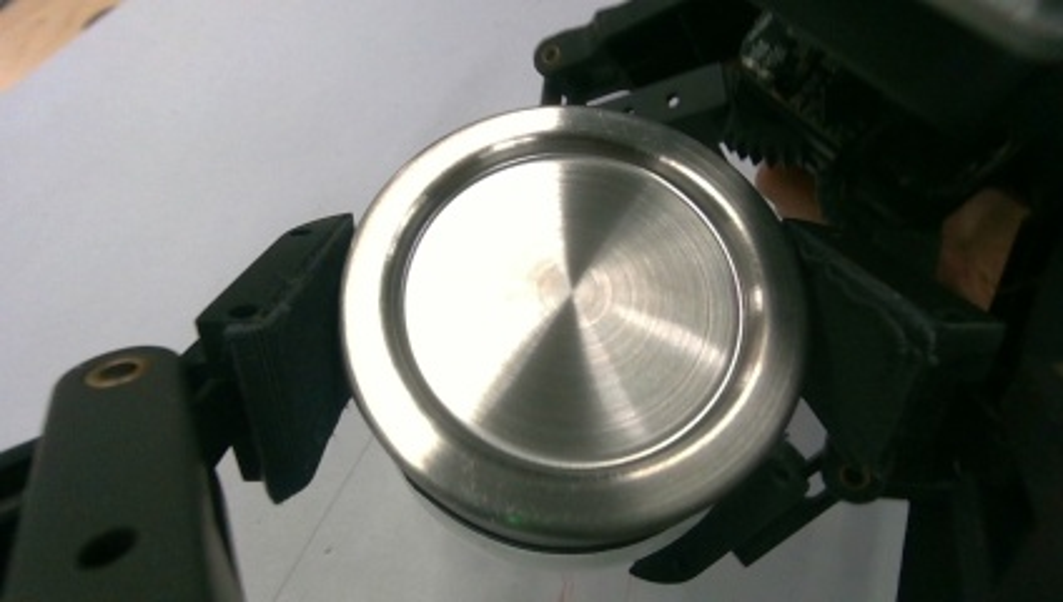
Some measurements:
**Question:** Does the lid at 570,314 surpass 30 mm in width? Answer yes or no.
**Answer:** Yes

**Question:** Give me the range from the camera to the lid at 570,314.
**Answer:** 0.084 m

